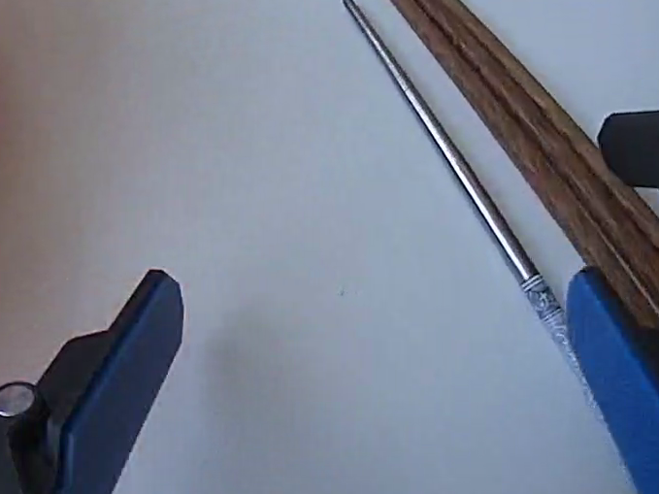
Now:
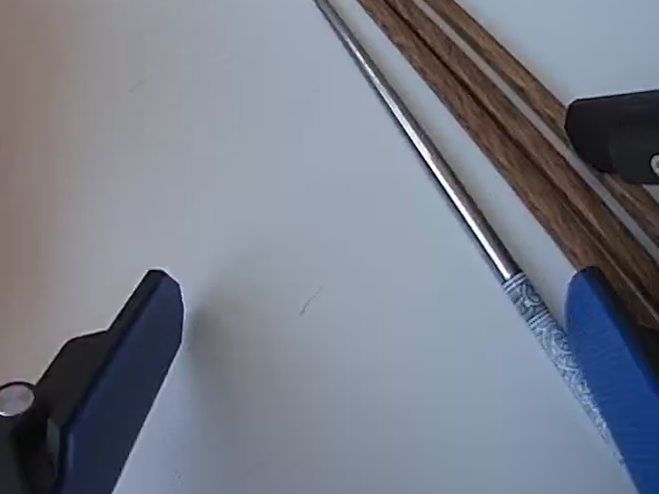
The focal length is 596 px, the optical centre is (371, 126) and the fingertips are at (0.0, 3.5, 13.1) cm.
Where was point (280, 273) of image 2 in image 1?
[306, 269]
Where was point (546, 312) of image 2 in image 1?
[559, 311]
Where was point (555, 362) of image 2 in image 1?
[567, 361]
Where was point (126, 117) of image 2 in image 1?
[167, 108]
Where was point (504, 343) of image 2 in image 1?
[520, 339]
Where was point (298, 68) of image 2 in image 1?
[337, 73]
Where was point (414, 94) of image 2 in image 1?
[445, 105]
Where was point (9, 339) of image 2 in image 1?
[35, 317]
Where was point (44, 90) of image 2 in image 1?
[88, 73]
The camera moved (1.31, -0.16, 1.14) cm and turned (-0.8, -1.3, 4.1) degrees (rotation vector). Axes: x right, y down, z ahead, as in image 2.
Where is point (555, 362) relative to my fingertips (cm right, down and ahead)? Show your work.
Same point in image 1: (567, 361)
Lens distortion: too large to triangulate
Depth by eye ~ 11.7 cm
Right of the camera ~ 4.0 cm
Down from the camera ~ 5.1 cm
From the fingertips = (right, down, depth) - fingertips = (4.0, 5.1, 11.7) - (0.0, 3.5, 13.1) = (4.0, 1.6, -1.4) cm
Between the fingers? maybe
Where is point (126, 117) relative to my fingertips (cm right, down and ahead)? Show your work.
Same point in image 1: (167, 108)
Lens distortion: too large to triangulate
Depth by eye ~ 15.2 cm
Right of the camera ~ -6.7 cm
Down from the camera ~ -0.2 cm
From the fingertips = (right, down, depth) - fingertips = (-6.7, -0.2, 15.2) - (0.0, 3.5, 13.1) = (-6.7, -3.7, 2.1) cm
Between the fingers? no
